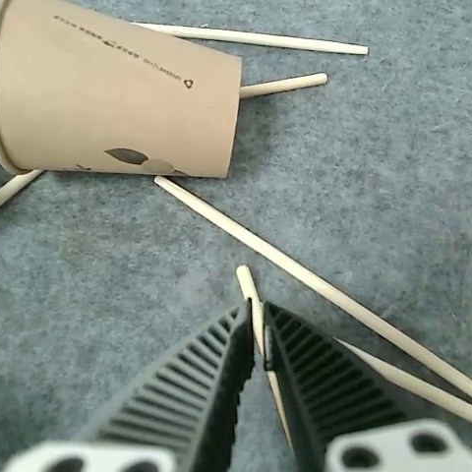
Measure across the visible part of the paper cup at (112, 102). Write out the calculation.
Physical span ≈ 4.7 cm
Edges: (111, 171), (114, 19)
Apparent span = sqrt((114 - 111)^2 + (171 - 19)^2) = 152 px
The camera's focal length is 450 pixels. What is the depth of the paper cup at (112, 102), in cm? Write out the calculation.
Distance from the camera = focal length * physical span / apparent span = 450 * 4.7 / 152 = 13.9 cm
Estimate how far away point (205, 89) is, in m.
0.14
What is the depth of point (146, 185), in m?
0.17
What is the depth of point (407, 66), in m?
0.19
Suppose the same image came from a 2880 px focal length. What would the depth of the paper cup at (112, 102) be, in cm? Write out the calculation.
Distance from the camera = focal length * physical span / apparent span = 2880 * 4.7 / 152 = 89.1 cm
